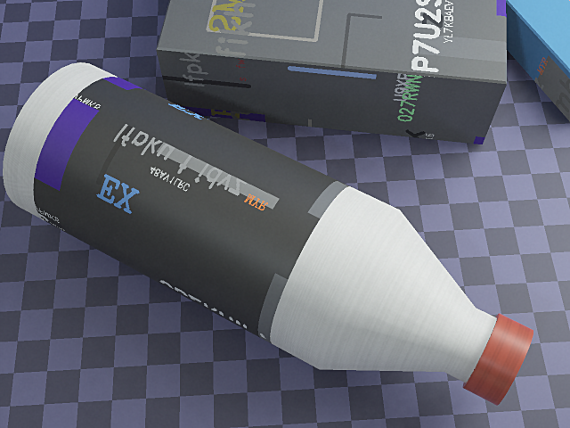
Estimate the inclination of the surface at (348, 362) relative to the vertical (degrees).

5

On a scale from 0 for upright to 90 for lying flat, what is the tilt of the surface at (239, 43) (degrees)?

90

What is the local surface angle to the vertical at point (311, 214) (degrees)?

85

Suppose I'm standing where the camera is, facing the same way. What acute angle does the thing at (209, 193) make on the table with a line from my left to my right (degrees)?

29

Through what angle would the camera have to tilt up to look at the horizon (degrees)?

62

